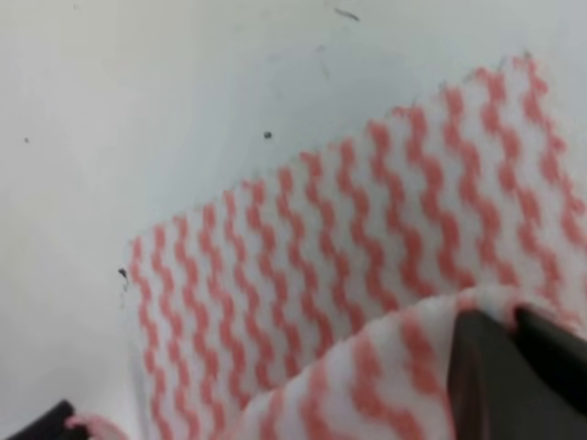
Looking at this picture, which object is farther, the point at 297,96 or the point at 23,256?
the point at 23,256

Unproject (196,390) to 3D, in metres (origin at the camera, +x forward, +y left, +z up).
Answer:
(0.234, 0.036, -0.064)

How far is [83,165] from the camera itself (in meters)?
0.297

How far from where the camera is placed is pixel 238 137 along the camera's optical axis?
0.250 m

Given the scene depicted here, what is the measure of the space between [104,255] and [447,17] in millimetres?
188

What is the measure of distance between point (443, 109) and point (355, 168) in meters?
0.038

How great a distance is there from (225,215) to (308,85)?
66mm

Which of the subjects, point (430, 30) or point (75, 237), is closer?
point (430, 30)

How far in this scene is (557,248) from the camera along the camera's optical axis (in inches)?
7.02

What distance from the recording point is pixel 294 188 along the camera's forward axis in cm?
22.7

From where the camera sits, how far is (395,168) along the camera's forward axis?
20.7cm

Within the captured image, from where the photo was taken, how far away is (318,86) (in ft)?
0.768

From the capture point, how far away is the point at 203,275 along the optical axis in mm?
242

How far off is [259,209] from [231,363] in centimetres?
6.4

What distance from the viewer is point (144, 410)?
0.249 metres

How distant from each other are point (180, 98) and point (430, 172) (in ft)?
0.435

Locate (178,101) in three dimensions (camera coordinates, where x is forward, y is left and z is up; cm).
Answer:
(27.2, 5.1, 6.6)

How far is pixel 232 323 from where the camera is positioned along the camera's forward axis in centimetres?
23.0

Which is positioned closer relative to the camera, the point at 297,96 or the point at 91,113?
the point at 297,96

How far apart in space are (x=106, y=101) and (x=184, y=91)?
0.053 metres

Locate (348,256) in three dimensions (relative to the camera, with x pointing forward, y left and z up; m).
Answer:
(0.210, -0.024, -0.008)
